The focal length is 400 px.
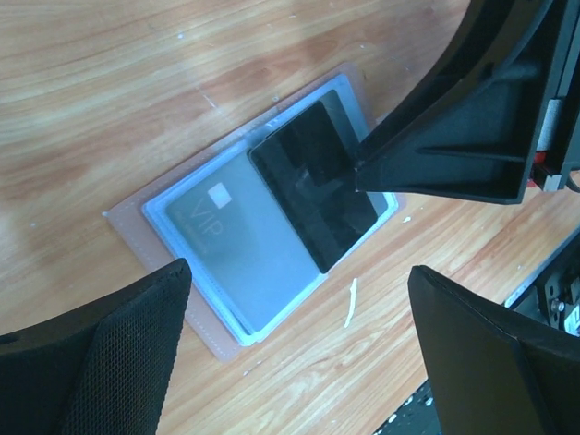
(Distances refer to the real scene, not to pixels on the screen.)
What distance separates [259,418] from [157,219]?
14.0cm

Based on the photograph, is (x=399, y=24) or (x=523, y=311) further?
(x=523, y=311)

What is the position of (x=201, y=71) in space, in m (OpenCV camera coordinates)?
(-0.043, -0.071, 0.196)

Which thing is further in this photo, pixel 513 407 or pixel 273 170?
pixel 273 170

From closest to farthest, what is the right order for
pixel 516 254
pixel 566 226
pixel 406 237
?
pixel 406 237 < pixel 516 254 < pixel 566 226

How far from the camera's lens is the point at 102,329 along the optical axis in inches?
3.39

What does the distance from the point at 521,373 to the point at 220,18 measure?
193mm

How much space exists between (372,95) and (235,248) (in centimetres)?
13.0

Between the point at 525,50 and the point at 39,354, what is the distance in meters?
0.188

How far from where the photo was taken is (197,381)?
0.716ft

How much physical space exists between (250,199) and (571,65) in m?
0.154

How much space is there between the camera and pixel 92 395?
82 mm

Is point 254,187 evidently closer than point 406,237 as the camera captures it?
Yes

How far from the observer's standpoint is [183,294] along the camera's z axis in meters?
0.143

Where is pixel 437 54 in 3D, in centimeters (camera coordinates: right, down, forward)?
(10.3, -11.4, 27.5)

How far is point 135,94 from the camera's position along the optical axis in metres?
0.182

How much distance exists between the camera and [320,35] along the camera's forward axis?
226 mm

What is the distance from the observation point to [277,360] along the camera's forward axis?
0.799ft

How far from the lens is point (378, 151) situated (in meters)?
0.205

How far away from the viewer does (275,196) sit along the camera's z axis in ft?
0.722

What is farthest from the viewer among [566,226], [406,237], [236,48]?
[566,226]

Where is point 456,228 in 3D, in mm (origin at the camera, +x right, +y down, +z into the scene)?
(133, 9, 313)
